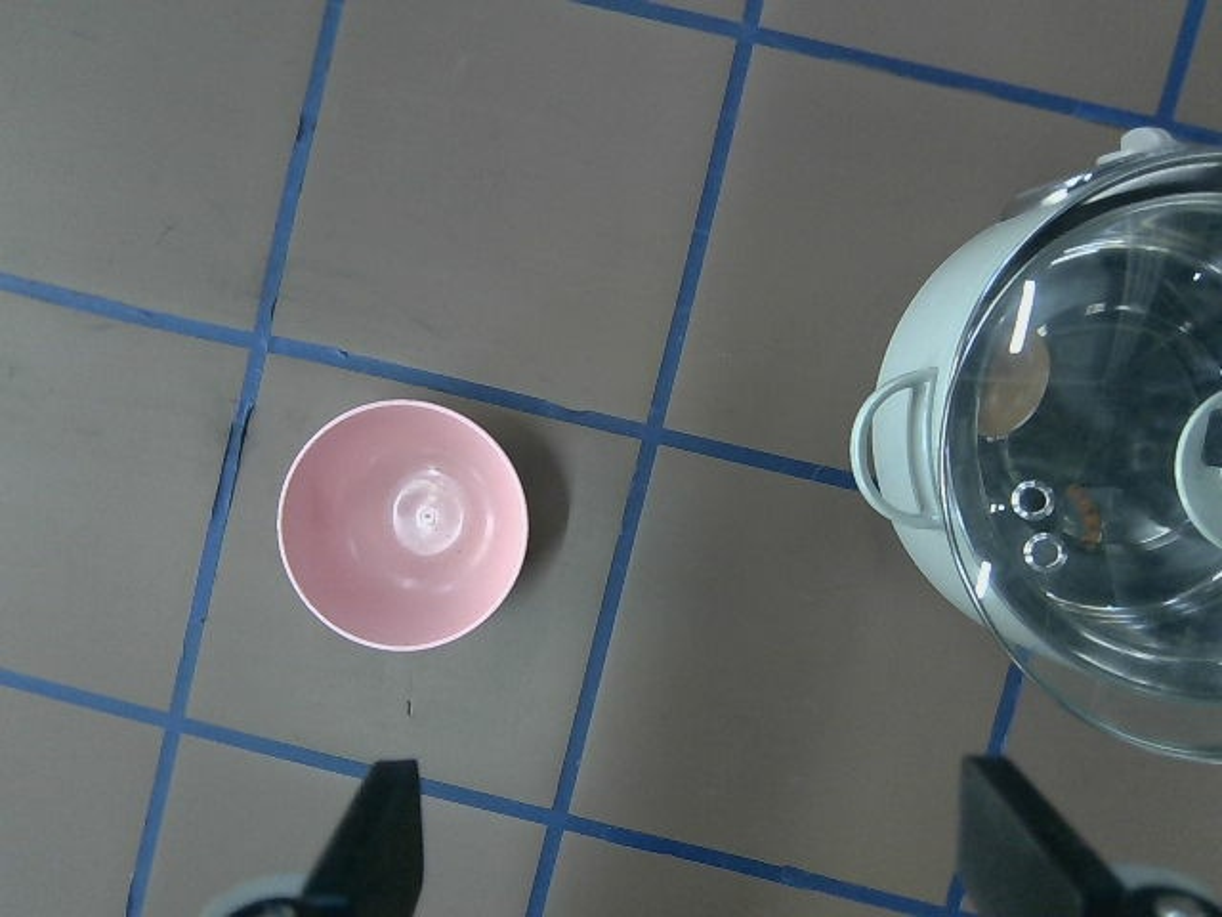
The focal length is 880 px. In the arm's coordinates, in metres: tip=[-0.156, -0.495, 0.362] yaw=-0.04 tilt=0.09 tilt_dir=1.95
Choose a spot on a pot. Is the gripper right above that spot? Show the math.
Pot: at (1066, 440)
Spot straight below the gripper: (661, 545)
Error right in the picture ≈ 0.208 m
Error up in the picture ≈ 0.060 m
Picture right, in the arm's axes = (cos(yaw), sin(yaw)) = (cos(-0.04), sin(-0.04)) = (0.999, -0.040)
Picture up, in the arm's axes = (-sin(yaw), cos(yaw)) = (0.040, 0.999)
Move = error right * picture right + error up * picture up = 0.208 * (0.999, -0.040) + 0.060 * (0.040, 0.999) = (0.210, 0.052) m
Goal = tip + move = (-0.156, -0.495) + (0.210, 0.052) = (0.054, -0.443) m
Length of the move = sqrt(0.210^2 + 0.052^2) = 0.216 m
Lined up (within 0.02 m)? 0.216 >= 0.02, so no
